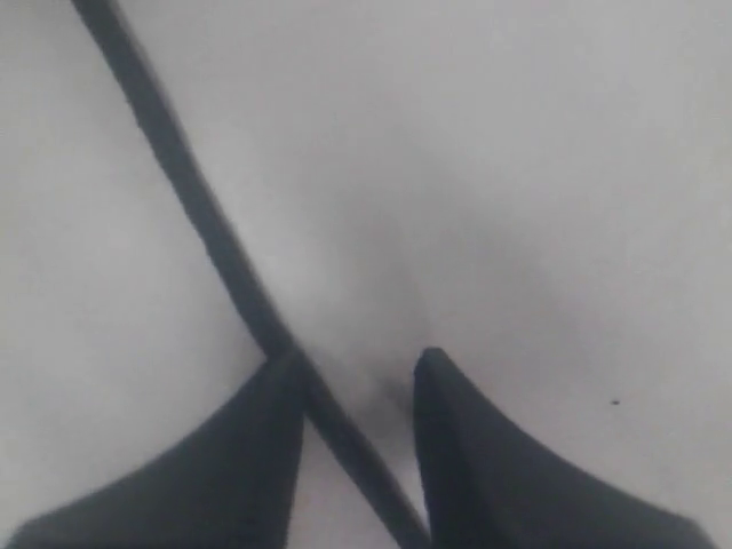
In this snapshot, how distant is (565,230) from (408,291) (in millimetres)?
38

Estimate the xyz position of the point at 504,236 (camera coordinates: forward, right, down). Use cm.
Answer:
(12.7, 3.2, -0.3)

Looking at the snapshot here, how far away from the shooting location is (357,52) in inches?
4.84

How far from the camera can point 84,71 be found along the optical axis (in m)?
0.123

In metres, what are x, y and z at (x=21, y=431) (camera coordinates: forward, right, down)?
(0.129, -0.078, 0.041)

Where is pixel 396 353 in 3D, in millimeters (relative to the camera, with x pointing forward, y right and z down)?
(129, 7, 24)

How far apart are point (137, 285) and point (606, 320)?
106mm

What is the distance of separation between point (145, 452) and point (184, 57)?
8.9cm

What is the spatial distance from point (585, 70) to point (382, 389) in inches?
3.31

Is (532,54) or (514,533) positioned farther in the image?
(532,54)

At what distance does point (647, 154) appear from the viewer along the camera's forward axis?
12.7 cm

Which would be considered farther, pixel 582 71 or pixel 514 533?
pixel 582 71

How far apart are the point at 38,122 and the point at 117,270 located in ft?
0.118

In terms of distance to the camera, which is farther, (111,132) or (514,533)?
(111,132)

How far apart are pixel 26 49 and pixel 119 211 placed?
3.9 centimetres

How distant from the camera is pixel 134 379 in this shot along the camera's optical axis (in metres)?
0.128

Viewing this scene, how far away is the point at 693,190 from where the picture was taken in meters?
0.128

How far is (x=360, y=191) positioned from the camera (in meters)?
0.126

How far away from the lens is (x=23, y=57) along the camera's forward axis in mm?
122

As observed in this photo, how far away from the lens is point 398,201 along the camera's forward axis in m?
0.126

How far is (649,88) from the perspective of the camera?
126 mm
